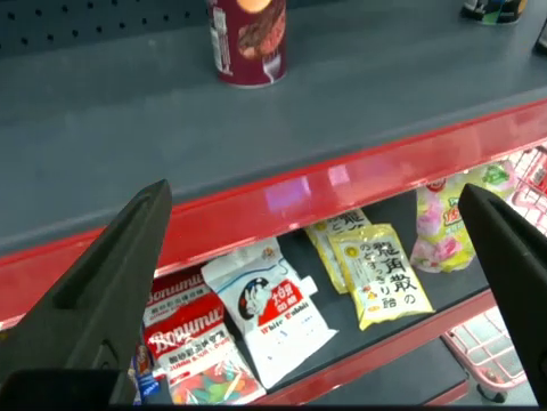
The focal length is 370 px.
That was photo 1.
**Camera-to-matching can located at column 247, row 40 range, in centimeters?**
30.9 cm.

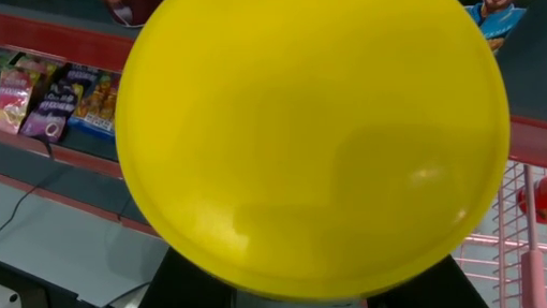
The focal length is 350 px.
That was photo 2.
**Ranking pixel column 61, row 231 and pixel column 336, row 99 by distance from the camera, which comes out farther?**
Pixel column 61, row 231.

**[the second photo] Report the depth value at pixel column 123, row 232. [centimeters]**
122.2 cm.

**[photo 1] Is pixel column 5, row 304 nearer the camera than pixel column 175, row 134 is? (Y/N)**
Y.

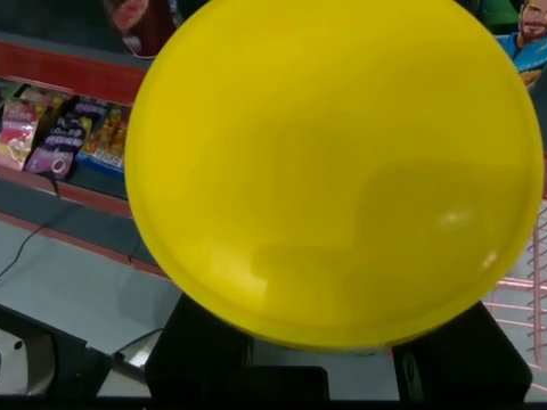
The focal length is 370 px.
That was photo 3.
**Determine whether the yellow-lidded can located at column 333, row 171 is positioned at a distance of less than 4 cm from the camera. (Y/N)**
N.

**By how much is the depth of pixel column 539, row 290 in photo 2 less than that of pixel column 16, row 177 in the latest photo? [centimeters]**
49.1 cm.

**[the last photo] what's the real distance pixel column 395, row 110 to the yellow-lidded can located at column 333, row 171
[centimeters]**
1.7 cm.

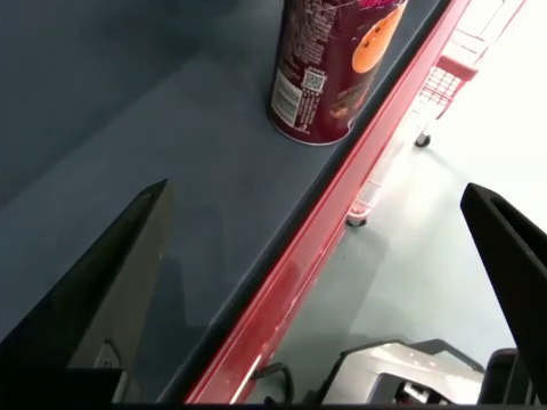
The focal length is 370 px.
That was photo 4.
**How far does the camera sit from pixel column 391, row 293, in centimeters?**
123.6 cm.

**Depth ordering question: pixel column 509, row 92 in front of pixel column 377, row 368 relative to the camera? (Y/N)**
N.

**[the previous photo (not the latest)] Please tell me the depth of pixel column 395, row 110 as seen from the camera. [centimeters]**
7.2 cm.

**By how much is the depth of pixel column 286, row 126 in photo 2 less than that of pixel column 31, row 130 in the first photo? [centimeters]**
23.4 cm.

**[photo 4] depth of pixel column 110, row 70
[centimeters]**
28.3 cm.

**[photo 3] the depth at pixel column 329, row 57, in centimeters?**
7.7 cm.

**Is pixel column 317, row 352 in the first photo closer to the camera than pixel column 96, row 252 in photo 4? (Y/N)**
N.

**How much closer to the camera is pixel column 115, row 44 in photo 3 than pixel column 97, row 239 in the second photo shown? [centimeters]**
84.2 cm.

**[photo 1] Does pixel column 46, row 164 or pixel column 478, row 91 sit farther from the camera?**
Pixel column 478, row 91.

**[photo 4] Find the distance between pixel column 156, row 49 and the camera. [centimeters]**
29.9 cm.

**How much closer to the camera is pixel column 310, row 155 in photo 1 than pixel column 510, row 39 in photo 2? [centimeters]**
5.1 cm.

